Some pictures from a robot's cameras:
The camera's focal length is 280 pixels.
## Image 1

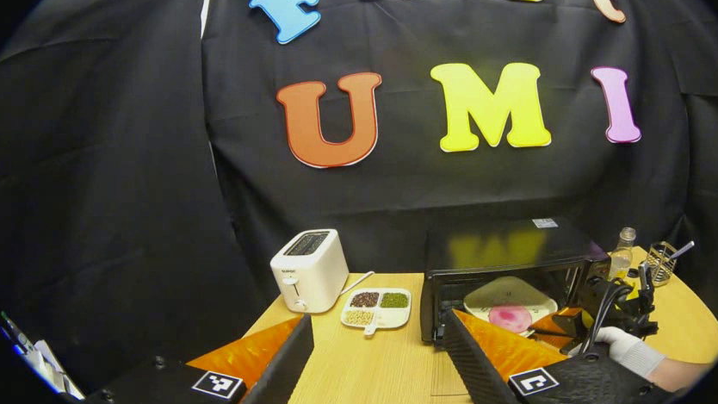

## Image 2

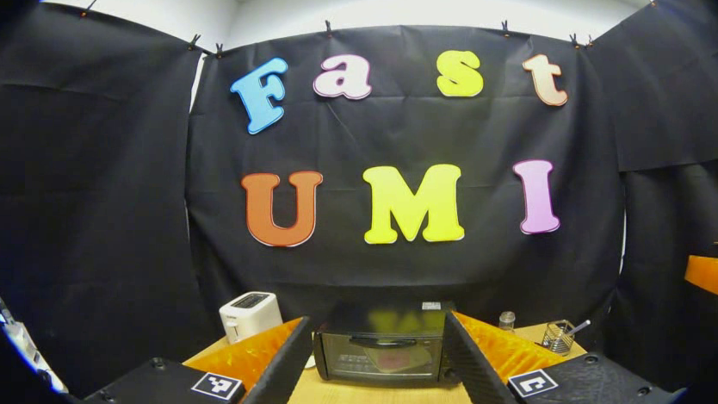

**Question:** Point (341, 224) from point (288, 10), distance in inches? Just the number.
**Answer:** 48.0

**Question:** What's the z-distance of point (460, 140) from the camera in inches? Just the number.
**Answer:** 35.9

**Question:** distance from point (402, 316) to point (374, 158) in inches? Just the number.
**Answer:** 23.8

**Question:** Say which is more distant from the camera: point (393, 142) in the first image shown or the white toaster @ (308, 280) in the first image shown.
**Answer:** point (393, 142) in the first image shown

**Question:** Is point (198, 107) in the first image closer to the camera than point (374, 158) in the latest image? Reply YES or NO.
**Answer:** YES

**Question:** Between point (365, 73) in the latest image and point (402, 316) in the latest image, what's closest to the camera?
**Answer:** point (402, 316) in the latest image

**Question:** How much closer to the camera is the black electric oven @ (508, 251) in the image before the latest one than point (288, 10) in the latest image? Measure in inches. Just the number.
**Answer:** 24.5

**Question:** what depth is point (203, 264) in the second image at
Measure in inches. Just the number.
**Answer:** 36.1

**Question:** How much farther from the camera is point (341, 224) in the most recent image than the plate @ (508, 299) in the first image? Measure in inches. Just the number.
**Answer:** 19.4

